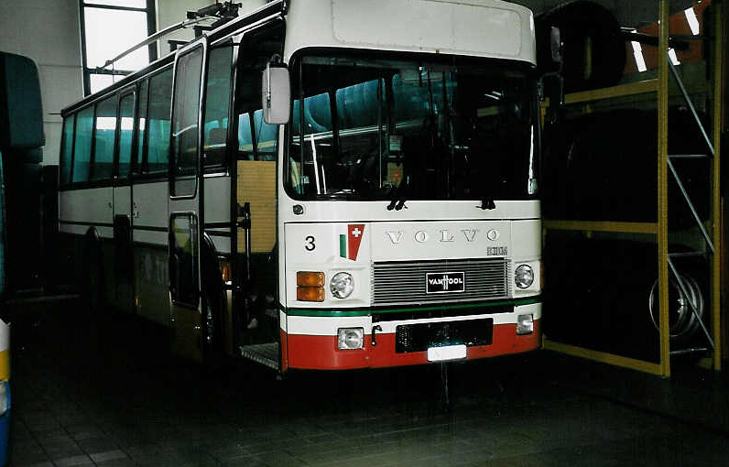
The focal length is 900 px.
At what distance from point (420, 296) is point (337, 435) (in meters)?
1.17

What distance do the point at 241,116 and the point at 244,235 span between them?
974mm

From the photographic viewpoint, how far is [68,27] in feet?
61.5

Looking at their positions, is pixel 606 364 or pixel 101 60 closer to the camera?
pixel 606 364

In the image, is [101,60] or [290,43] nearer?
[290,43]

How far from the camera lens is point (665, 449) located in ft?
19.3

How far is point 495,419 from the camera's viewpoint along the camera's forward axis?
6.73 m

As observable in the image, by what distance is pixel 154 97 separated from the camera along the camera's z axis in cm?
957

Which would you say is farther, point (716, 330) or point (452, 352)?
point (716, 330)

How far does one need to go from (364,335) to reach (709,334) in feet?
12.2

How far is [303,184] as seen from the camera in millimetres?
6397

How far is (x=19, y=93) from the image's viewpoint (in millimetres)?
4317

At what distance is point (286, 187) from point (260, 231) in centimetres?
119

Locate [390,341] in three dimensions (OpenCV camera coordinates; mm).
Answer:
(188, 776, 6484)

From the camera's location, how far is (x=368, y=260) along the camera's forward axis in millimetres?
6450

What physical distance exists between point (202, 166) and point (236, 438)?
2555 mm

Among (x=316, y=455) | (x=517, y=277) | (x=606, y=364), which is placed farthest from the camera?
(x=606, y=364)

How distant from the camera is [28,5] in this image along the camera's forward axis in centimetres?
1830

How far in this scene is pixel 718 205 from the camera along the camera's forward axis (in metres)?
8.16

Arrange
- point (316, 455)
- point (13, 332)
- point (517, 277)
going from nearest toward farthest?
1. point (316, 455)
2. point (517, 277)
3. point (13, 332)

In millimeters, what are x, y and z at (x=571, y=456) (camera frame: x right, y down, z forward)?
(1323, 1428, 5745)

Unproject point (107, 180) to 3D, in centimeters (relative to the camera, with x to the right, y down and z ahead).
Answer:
(-316, -65, 1113)

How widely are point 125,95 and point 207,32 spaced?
8.92 feet
